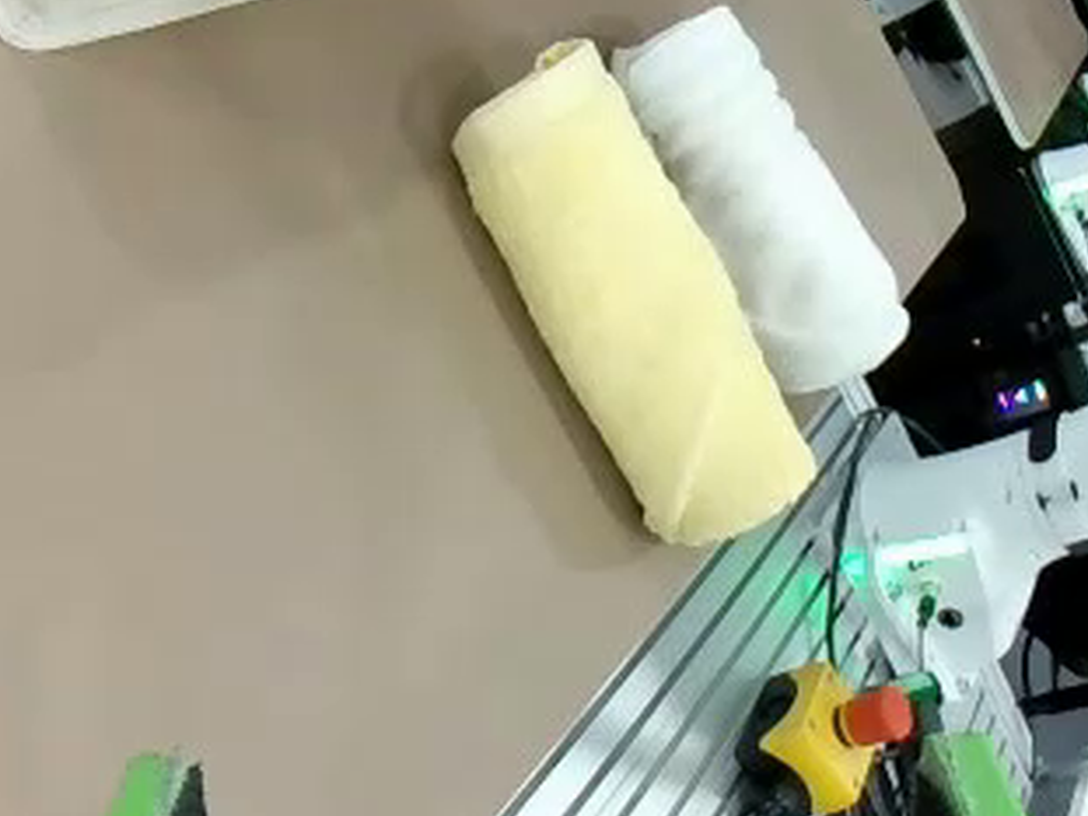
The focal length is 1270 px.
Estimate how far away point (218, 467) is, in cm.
40.2
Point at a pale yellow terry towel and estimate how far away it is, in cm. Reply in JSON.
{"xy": [627, 292], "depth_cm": 51.7}
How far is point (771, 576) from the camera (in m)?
0.92
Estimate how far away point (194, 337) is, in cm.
41.0
